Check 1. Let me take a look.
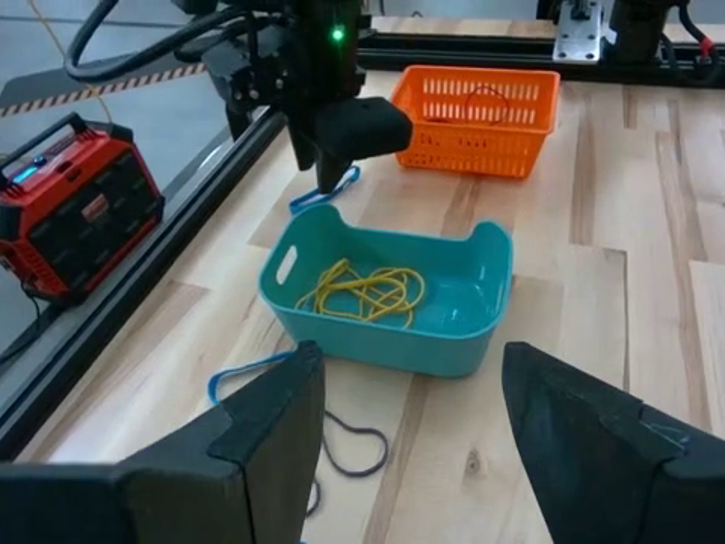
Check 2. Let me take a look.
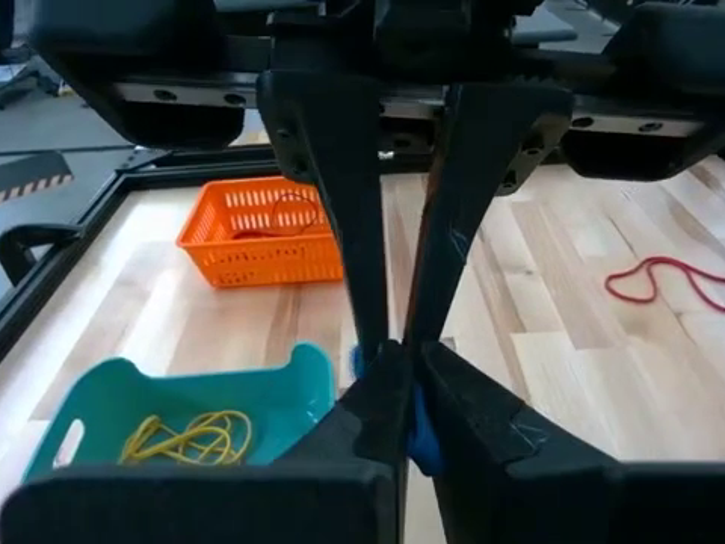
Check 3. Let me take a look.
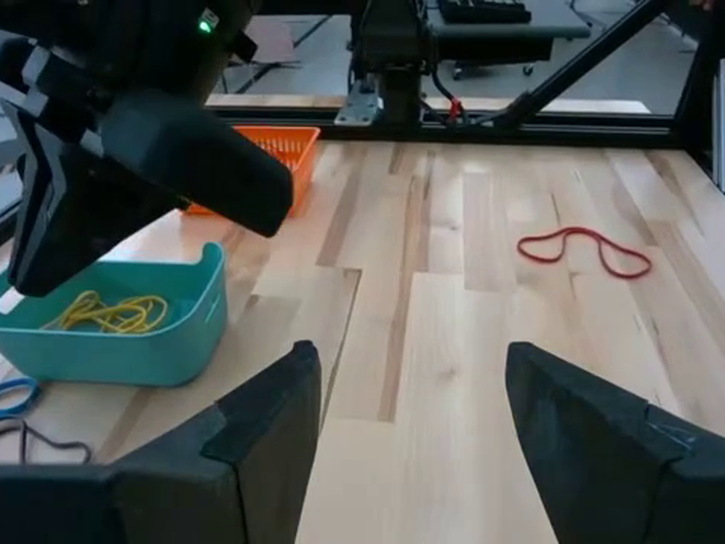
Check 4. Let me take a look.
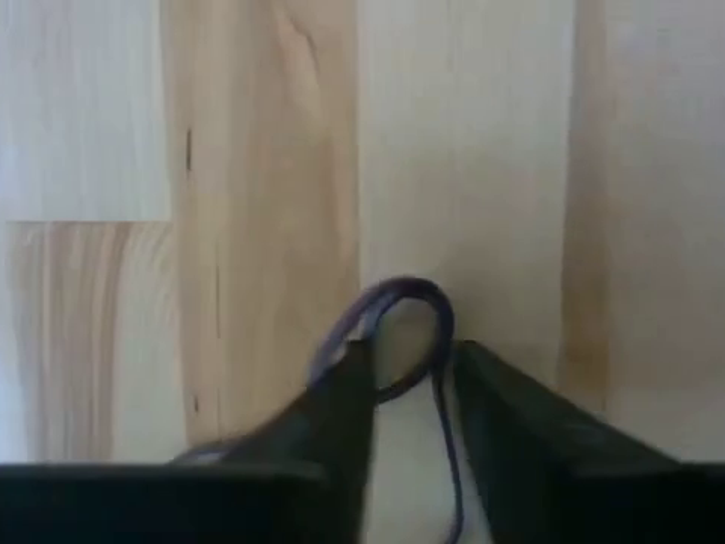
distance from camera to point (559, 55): 3.7 inches
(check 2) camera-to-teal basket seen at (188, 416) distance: 12.8 inches
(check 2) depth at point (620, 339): 14.3 inches
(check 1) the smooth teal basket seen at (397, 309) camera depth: 13.9 inches
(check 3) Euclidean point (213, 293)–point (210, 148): 7.8 inches
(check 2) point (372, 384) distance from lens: 3.2 inches
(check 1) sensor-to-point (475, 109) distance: 20.1 inches
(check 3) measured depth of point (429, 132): 25.0 inches
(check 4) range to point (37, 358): 4.7 inches
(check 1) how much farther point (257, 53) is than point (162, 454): 10.3 inches
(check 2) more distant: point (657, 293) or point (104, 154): Point (104, 154)
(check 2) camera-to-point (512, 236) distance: 18.9 inches
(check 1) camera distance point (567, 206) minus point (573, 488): 13.5 inches
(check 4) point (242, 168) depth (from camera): 4.2 inches
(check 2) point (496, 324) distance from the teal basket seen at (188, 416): 9.3 inches
